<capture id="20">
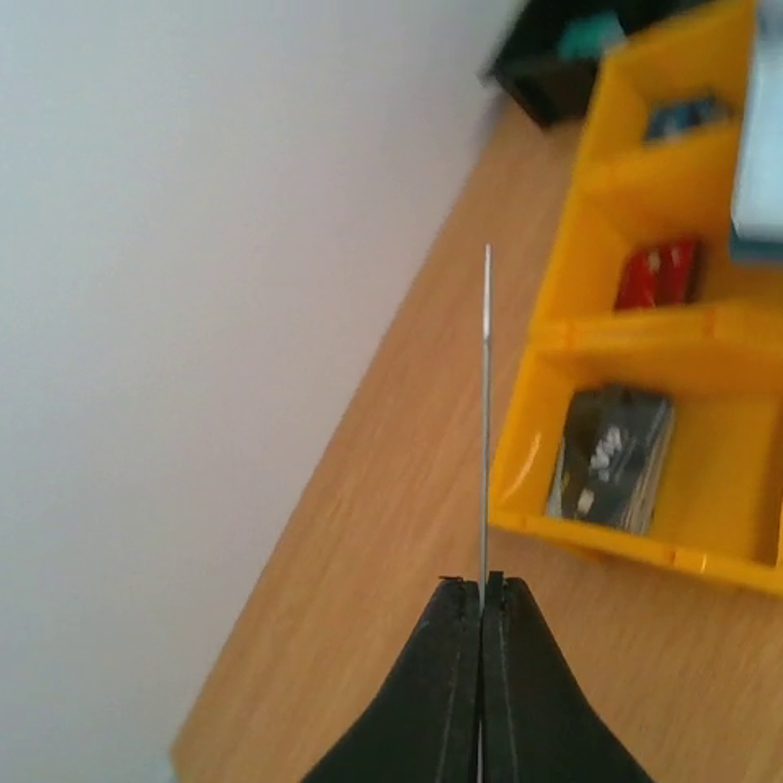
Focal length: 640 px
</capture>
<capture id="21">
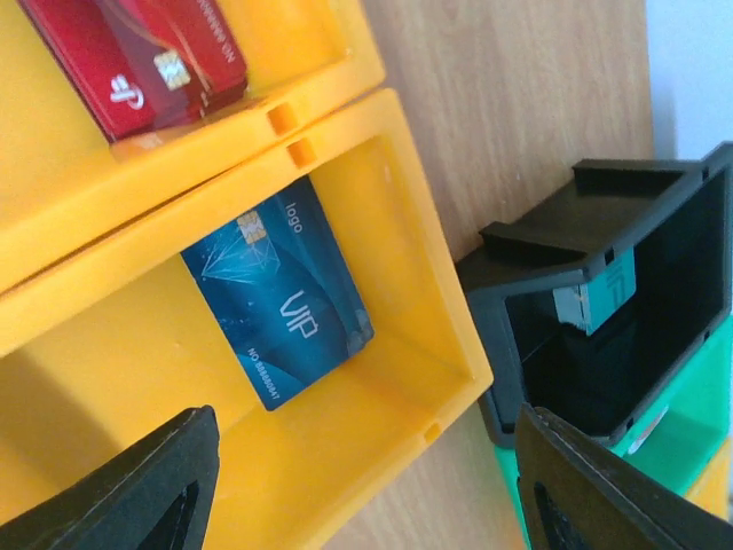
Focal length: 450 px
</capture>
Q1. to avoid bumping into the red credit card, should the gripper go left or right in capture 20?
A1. Left

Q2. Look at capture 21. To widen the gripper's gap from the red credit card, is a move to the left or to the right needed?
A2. Right

